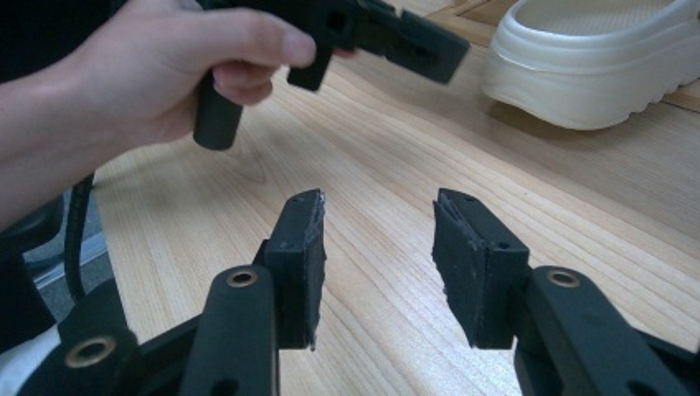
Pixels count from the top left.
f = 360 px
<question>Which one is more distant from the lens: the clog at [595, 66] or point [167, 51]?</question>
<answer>The clog at [595, 66].</answer>
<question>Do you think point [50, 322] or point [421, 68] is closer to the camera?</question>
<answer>Point [421, 68].</answer>
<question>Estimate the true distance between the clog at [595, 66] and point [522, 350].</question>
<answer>Roughly 17.9 cm.</answer>
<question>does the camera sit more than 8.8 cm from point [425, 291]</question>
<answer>Yes.</answer>
